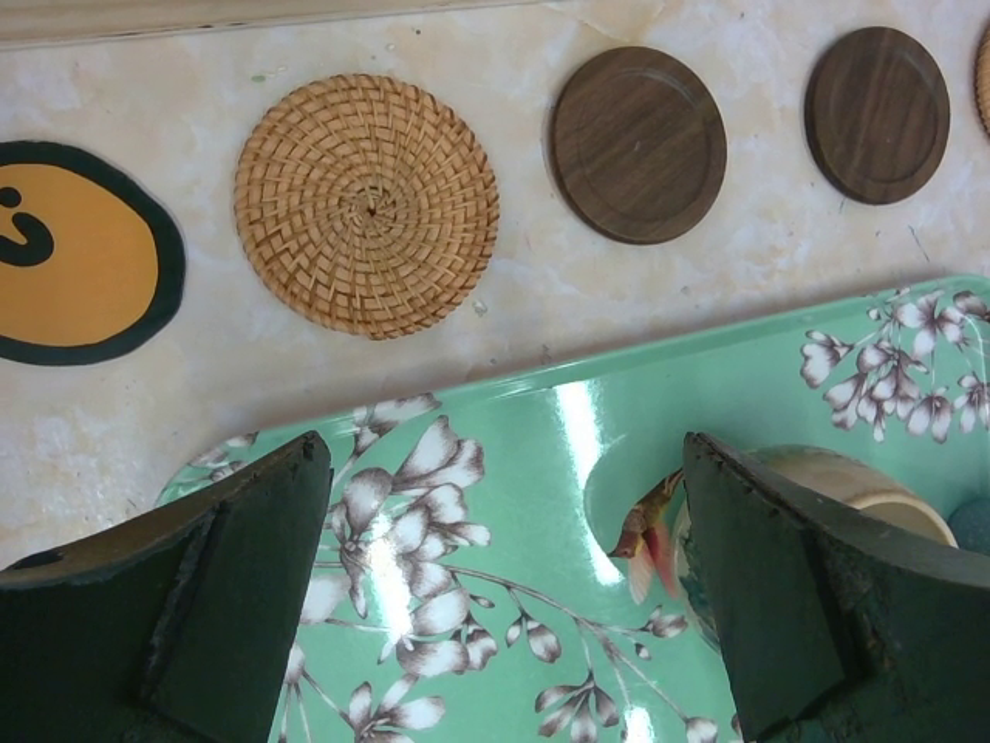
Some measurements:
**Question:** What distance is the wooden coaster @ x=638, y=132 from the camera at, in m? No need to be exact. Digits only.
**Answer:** 0.28

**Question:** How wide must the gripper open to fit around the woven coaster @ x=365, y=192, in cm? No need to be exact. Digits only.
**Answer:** 11

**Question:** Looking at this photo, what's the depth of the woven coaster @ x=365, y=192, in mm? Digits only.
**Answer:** 248

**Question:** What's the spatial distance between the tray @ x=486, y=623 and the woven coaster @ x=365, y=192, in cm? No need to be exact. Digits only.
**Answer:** 20

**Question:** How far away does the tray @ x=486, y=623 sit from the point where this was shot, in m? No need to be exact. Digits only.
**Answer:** 0.27

